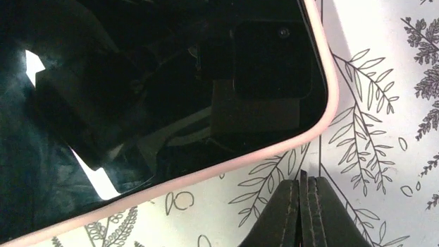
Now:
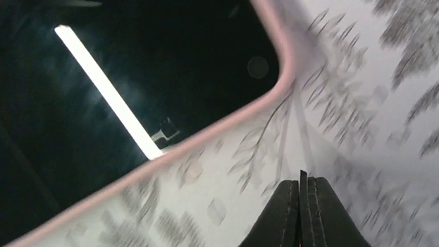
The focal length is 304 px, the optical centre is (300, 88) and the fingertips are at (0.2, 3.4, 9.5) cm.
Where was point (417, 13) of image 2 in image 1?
out of view
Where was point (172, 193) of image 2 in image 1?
[154, 222]
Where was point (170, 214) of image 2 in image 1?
[145, 246]
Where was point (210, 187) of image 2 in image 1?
[202, 218]
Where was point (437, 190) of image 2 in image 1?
[432, 244]
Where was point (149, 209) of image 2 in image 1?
[118, 238]
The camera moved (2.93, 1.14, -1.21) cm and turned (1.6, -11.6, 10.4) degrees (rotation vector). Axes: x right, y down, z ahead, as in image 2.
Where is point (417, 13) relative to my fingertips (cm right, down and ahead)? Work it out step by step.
In image 1: out of view, so can't triangulate
Estimated depth: about 10.2 cm
Right of the camera = (x - centre x) * depth / focal length = (417 - 300) * 10.2 / 304 = 3.9 cm
Down from the camera = (y - centre y) * depth / focal length = (13 - 88) * 10.2 / 304 = -2.5 cm
From the fingertips = (right, down, depth) - fingertips = (3.9, -2.5, 10.2) - (0.2, 3.4, 9.5) = (3.7, -5.9, 0.7) cm
Between the fingers? no
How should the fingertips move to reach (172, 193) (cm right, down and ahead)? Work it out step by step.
In image 1: (154, 222)
Lens distortion: small
Corrected for the turn = (154, 222) rotated by (-1.6, 11.6, -10.4) degrees = (247, 241)
Shift in x = 247 - 172 = 75 px
Pixels from centre = 247 - 300 = -53 px
Depth = (focal length * move right - pixels from centre * move ahead) / shift = (304 * 2.93 - (-53) * (-1.21)) / 75 = (890.72 - 64.13) / 75 = 826.59 / 75 = 11.0 cm
Right of the camera = (x - centre x) * depth / focal length = (172 - 300) * 11.0 / 304 = -4.6 cm
Down from the camera = (y - centre y) * depth / focal length = (193 - 88) * 11.0 / 304 = 3.8 cm
From the fingertips = (right, down, depth) - fingertips = (-4.6, 3.8, 11.0) - (0.2, 3.4, 9.5) = (-4.8, 0.4, 1.5) cm
Between the fingers? maybe
